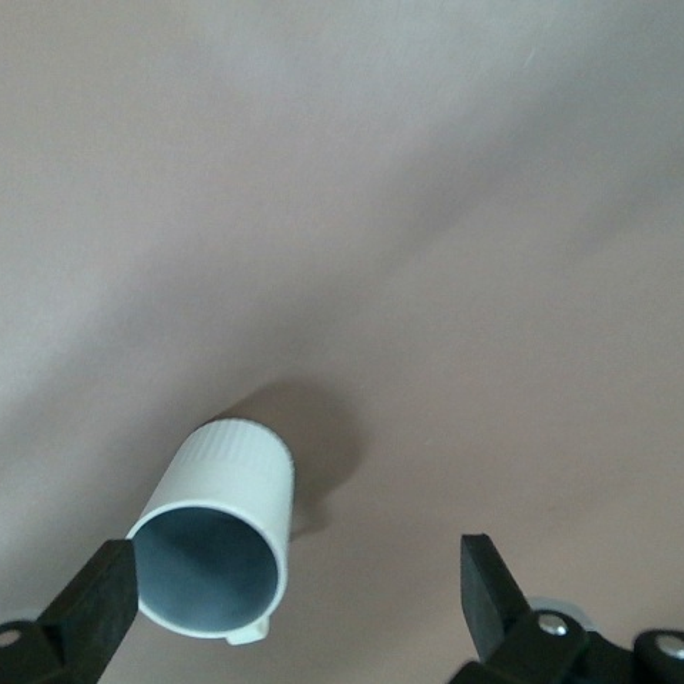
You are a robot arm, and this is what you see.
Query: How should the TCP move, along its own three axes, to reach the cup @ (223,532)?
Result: 55 mm to the left, 68 mm down and 151 mm forward
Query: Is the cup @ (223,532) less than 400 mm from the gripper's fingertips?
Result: yes
